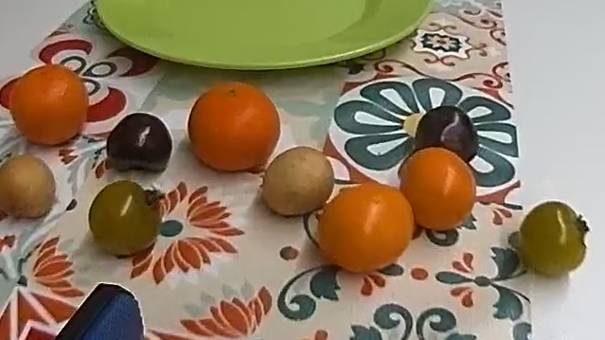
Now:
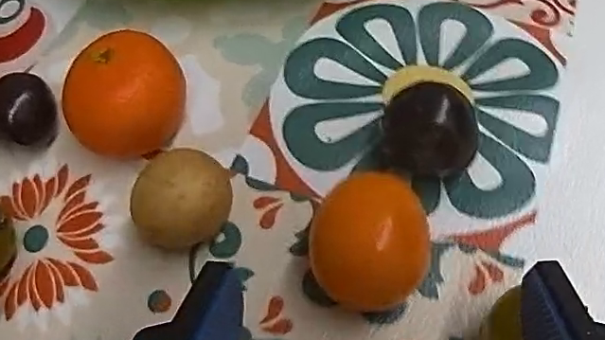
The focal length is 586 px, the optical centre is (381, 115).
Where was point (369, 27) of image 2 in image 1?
[383, 94]
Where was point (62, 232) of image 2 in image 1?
[195, 221]
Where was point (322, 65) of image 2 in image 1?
[359, 115]
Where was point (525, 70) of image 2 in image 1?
[489, 111]
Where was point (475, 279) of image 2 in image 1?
[495, 217]
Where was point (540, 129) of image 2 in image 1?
[508, 140]
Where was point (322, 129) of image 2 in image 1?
[372, 148]
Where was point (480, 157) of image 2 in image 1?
[477, 155]
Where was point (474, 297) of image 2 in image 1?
[498, 226]
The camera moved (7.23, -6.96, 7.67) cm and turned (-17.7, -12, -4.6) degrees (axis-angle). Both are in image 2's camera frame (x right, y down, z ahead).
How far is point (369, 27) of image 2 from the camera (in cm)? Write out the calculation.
Match in image 1: (383, 94)
Lens distortion: small
Without the rotation = (383, 94) rotated by (17.7, 12, 4.6) degrees = (522, -93)
Parallax in x = 522 - 369 = 153 px
Pixels from centre = 522 - 381 = 141 px
Depth = (focal length * move right - pixels from centre * move ahead) / parallax = (586 * 7.23 - 141 * 7.67) / 153 = (4236.78 - 1081.47) / 153 = 3155.31 / 153 = 20.6 cm
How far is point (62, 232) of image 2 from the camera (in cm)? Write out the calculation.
Match in image 1: (195, 221)
Lens distortion: too large to triangulate
Estimated depth ≈ 15.9 cm
